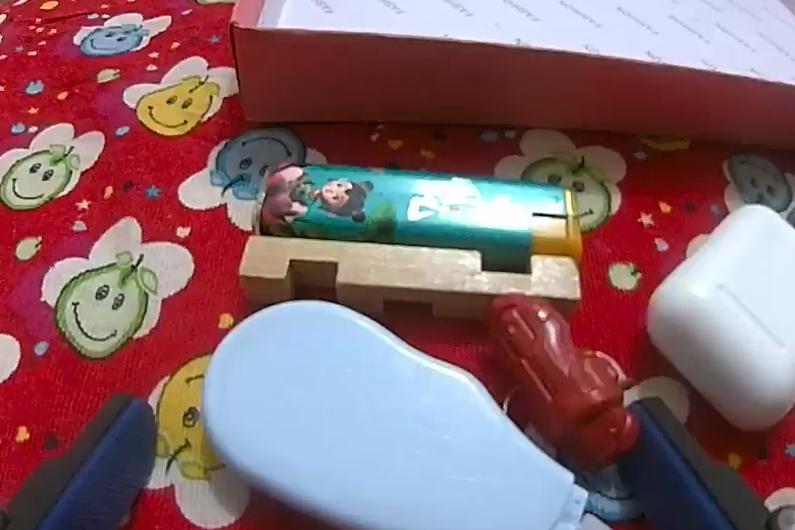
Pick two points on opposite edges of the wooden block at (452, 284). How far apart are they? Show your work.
True size ≈ 7.6 cm
Opposite edges: (239, 269), (580, 293)
Apparent size = √((580 − 239)² + (293 − 269)²) = 342 px
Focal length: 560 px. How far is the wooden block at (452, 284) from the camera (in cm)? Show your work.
Distance = focal length × true size / apparent size = 560 × 7.6 / 342 = 12.4 cm
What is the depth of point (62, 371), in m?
0.112
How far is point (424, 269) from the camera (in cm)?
12.1
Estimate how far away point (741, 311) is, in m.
0.101
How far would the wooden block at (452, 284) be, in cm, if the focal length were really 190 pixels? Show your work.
Distance = focal length × true size / apparent size = 190 × 7.6 / 342 = 4.2 cm
